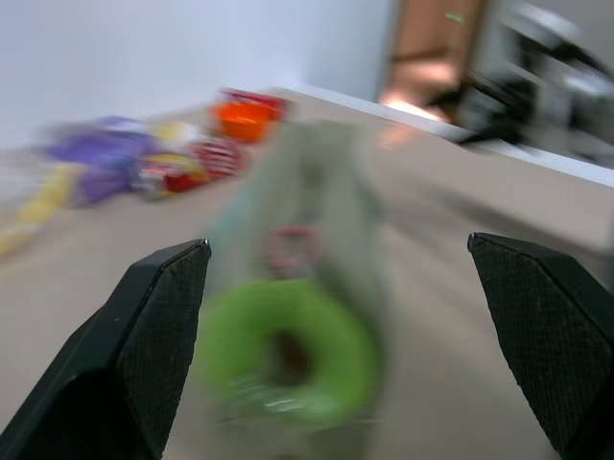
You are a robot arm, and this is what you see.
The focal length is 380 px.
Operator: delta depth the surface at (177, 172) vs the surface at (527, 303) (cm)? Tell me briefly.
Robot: About 39.7 cm further away.
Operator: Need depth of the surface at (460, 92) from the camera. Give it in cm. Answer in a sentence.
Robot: Its depth is about 38.2 cm.
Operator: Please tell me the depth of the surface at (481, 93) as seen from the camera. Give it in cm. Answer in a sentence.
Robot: It's 36.5 cm away.
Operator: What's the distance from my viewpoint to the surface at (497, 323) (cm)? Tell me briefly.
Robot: Estimated at 8.9 cm.
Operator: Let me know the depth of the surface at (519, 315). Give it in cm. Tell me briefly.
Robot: About 7.9 cm from the camera.
